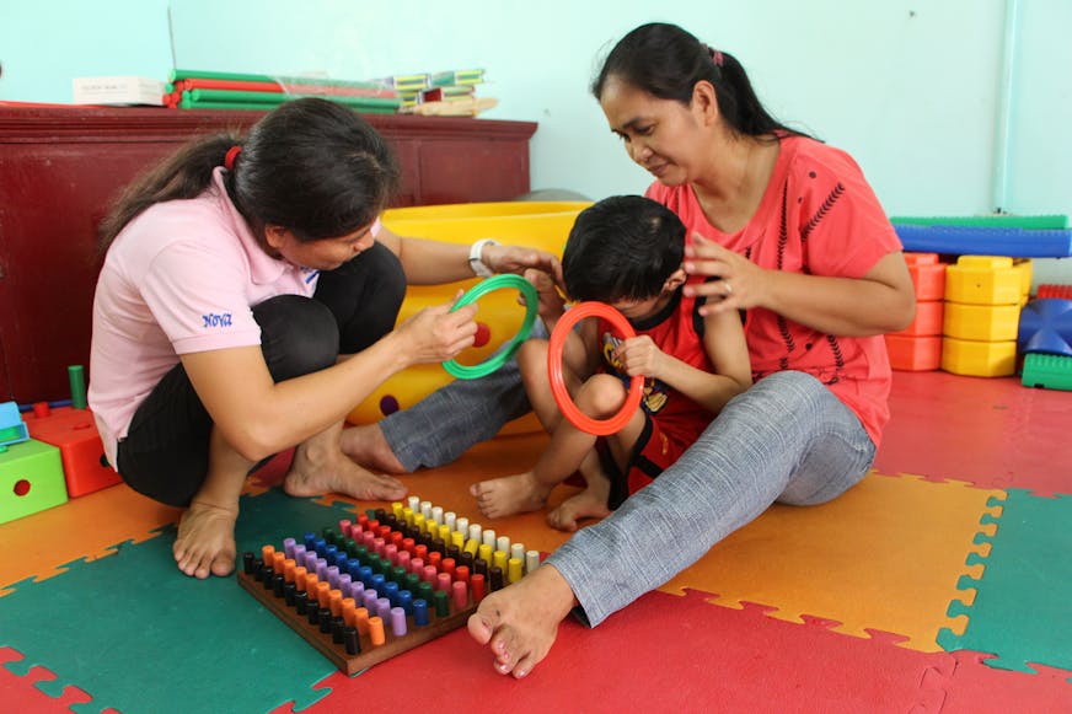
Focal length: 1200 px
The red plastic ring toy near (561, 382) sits 1.9 m from the camera.
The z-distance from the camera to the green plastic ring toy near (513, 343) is 2.2 m.
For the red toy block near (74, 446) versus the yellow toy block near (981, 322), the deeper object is the yellow toy block.
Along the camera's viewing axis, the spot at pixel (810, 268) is 2.0 m out.
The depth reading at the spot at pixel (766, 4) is 3.3 m.
